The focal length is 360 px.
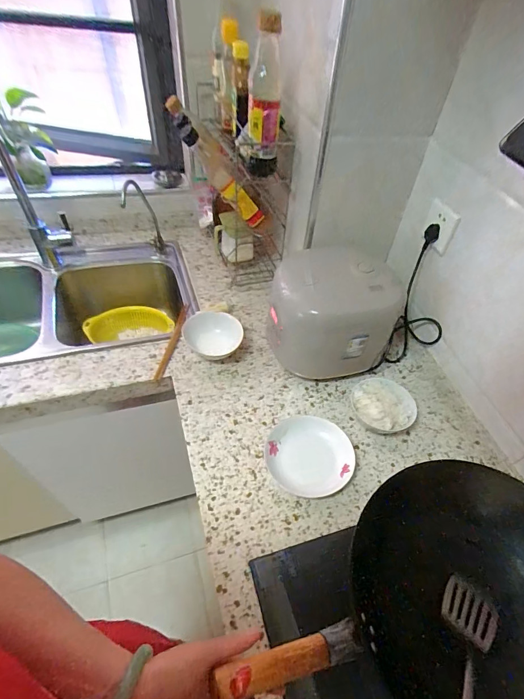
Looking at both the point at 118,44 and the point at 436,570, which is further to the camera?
the point at 118,44

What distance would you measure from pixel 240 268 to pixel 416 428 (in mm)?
633

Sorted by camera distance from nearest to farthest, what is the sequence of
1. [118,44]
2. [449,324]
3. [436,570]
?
1. [436,570]
2. [449,324]
3. [118,44]

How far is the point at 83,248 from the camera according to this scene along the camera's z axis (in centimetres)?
111.3

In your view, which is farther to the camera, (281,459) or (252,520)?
(281,459)

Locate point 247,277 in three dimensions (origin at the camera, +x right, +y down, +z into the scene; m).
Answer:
(-0.032, -0.184, 1.047)

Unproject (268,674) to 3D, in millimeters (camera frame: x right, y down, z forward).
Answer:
(6, 312, 304)

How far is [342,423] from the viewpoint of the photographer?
748 millimetres

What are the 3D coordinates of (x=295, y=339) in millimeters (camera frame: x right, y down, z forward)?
(74, -13, 766)

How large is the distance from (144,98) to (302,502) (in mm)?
1167

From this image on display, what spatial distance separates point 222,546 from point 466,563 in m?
0.383

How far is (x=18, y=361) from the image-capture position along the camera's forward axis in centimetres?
81.2

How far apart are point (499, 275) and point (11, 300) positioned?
117.1cm

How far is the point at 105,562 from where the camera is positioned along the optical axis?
1.197 metres

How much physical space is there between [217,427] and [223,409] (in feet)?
0.148

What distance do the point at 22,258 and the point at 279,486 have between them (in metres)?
0.905

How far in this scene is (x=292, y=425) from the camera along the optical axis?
0.714 meters

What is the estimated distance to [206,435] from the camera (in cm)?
71.2

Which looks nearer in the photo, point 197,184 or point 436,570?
point 436,570

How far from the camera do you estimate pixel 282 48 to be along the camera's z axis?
0.747 m

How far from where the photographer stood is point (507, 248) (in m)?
0.628

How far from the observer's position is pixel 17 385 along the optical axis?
76.8 cm

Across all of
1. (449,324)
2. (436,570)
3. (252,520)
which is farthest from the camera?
(449,324)
